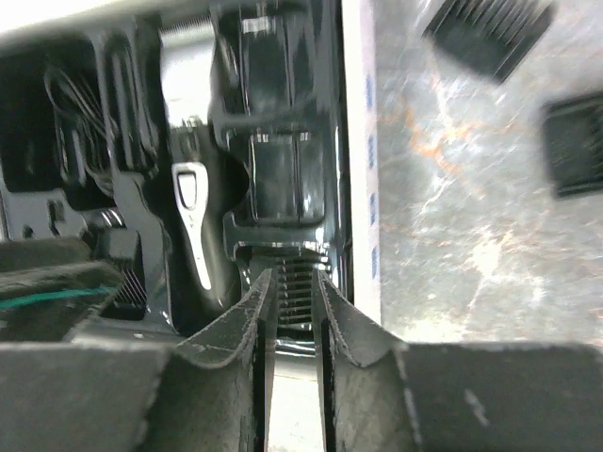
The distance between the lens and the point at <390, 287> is 23.1 centimeters.
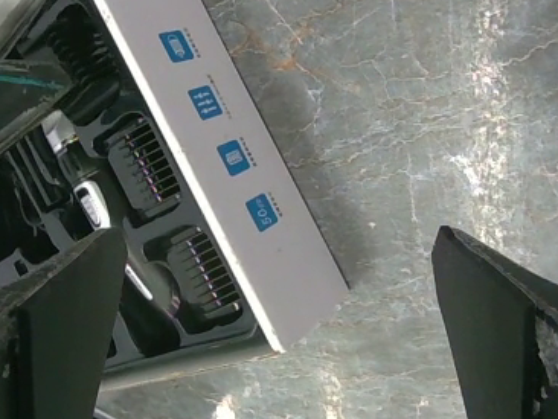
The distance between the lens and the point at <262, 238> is 27.6 centimeters.
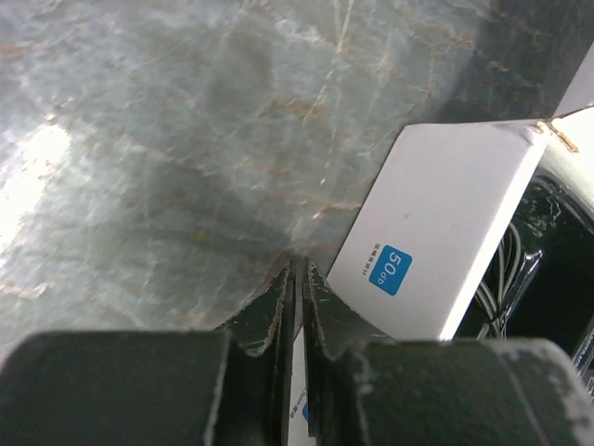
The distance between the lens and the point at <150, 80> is 11.6 centimeters.
